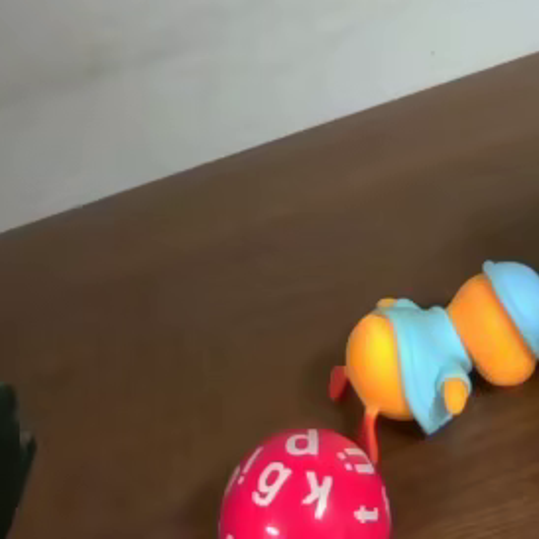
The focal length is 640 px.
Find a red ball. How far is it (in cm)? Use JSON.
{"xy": [305, 492], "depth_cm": 21.2}
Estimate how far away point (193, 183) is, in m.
0.599
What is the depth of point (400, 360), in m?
0.277
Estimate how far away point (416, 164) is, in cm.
50.1
